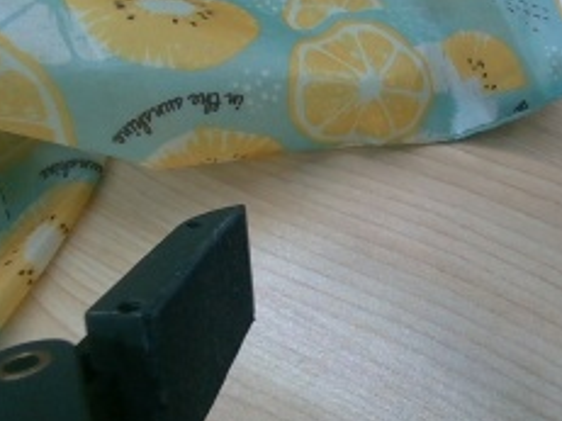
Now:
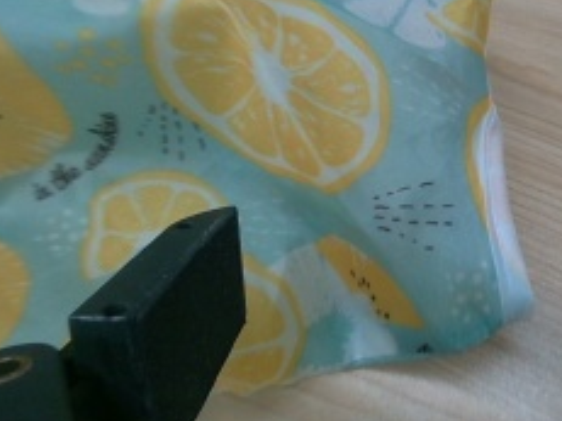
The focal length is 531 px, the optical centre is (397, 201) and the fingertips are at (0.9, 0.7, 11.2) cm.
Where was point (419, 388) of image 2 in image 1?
[501, 156]
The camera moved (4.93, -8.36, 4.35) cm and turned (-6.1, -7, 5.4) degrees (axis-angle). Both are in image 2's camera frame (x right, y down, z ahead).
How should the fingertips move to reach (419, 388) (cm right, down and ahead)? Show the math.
Same point in image 1: (501, 156)
Lens distortion: small
Corrected for the turn = (501, 156) rotated by (6.1, 7, -5.4) degrees = (565, 83)
Parallax in y = 83 - 388 = -305 px
Pixels from centre = 83 - 201 = -118 px
Depth = (focal length * move down - pixels from centre * move ahead) / parallax = (531 * (-8.36) - (-118) * 4.35) / (-305) = (-4439.16 - (-513.3)) / (-305) = -3925.86 / (-305) = 12.9 cm
Right of the camera = (x - centre x) * depth / focal length = (419 - 397) * 12.9 / 531 = 0.5 cm
Down from the camera = (y - centre y) * depth / focal length = (388 - 201) * 12.9 / 531 = 4.5 cm
Offset = (right, down, depth) - fingertips = (0.5, 4.5, 12.9) - (0.9, 0.7, 11.2) = (-0.4, 3.8, 1.7) cm
Would the fingertips close on that exact spot? no
